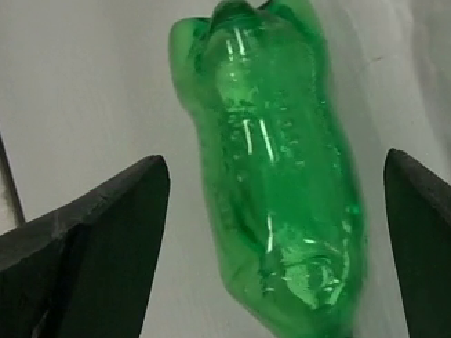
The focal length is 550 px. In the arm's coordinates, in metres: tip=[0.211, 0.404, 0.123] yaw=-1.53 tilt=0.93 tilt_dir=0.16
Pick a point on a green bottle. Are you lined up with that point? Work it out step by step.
Green bottle: at (276, 185)
Where the gripper would land, going straight down: (301, 151)
Offset right in the picture ≈ -0.007 m
Offset up in the picture ≈ -0.012 m
Picture right, in the arm's axes = (cos(yaw), sin(yaw)) = (cos(-1.53), sin(-1.53)) = (0.041, -0.999)
Picture up, in the arm's axes = (-sin(yaw), cos(yaw)) = (0.999, 0.041)
Move = offset right × picture right + offset up × picture up = -0.007 × (0.041, -0.999) + (-0.012) × (0.999, 0.041) = (-0.012, 0.007) m
Target = tip + move = (0.211, 0.404) + (-0.012, 0.007) = (0.199, 0.411) m
Distance to move = √((-0.012)² + 0.007²) = 0.014 m
Lined up (within 0.02 m)? 0.014 < 0.02, so yes
